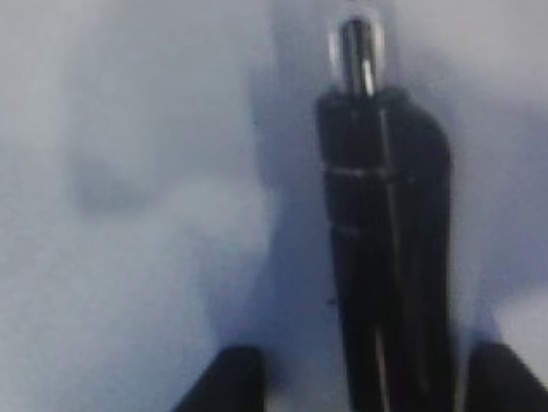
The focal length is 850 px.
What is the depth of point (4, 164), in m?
0.106
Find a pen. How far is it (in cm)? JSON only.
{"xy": [385, 150], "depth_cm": 9.9}
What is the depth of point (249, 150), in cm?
10.7
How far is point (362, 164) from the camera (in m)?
0.100
